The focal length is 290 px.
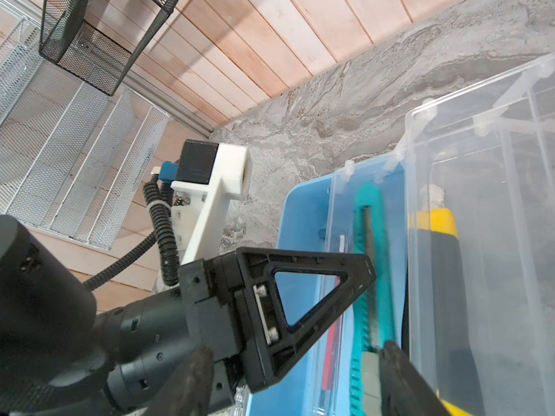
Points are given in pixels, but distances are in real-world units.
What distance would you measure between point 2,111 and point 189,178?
0.626m

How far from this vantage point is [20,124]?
2.070 ft

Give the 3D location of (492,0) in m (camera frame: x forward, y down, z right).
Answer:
(0.320, -0.227, 0.251)

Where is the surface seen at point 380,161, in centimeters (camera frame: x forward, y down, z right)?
(24.5, -3.7, 8.7)

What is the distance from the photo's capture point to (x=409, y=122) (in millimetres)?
185

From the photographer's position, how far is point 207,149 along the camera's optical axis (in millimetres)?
200

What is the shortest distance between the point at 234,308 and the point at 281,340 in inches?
1.13

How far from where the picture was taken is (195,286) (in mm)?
148

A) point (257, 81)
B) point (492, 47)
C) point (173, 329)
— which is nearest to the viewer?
point (173, 329)

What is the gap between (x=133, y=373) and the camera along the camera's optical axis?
6.33 inches

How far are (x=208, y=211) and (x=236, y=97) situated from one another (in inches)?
24.19

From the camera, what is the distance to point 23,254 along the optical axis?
0.129m

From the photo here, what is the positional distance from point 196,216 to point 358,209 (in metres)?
0.114

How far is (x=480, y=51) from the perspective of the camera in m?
0.310

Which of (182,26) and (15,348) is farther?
(182,26)

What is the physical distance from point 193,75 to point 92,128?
262 mm

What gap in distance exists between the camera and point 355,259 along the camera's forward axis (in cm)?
17.7

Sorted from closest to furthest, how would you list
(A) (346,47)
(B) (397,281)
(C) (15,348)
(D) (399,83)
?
(C) (15,348) → (B) (397,281) → (D) (399,83) → (A) (346,47)

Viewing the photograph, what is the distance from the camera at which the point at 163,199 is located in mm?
202

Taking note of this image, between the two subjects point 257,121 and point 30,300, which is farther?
point 257,121

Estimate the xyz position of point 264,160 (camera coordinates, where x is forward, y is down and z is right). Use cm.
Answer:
(56.8, -8.8, -2.5)

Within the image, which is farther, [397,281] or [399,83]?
[399,83]

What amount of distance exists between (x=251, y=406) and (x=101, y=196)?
1.979 feet
